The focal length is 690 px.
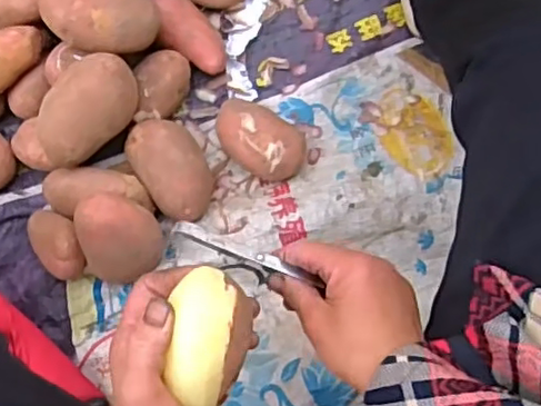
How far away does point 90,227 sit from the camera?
0.696 m

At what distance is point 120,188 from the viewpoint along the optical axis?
2.387 ft

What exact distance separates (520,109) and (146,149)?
16.80 inches

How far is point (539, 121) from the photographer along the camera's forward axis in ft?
1.335

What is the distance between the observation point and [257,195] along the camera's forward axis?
792 mm

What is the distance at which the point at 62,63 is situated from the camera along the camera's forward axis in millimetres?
727

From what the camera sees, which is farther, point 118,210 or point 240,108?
point 240,108

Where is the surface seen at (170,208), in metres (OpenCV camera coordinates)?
(-0.110, 0.006, 0.745)

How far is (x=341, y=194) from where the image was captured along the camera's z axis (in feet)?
2.484

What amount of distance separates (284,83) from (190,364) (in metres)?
0.480

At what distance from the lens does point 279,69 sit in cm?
80.5

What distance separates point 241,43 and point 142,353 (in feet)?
1.634

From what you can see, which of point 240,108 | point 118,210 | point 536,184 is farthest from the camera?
point 240,108

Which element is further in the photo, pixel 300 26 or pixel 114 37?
pixel 300 26

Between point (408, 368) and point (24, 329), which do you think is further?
point (24, 329)

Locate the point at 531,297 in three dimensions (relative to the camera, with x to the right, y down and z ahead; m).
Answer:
(0.150, 0.054, 0.409)

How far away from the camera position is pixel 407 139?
0.777 meters

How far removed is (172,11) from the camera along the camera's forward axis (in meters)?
0.765

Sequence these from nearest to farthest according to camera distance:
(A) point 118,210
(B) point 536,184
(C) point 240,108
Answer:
(B) point 536,184
(A) point 118,210
(C) point 240,108

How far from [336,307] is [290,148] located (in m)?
0.353

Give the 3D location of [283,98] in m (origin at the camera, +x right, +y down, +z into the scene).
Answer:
(0.015, -0.122, 0.803)

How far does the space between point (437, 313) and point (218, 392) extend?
0.181 meters

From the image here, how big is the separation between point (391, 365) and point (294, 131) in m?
0.407
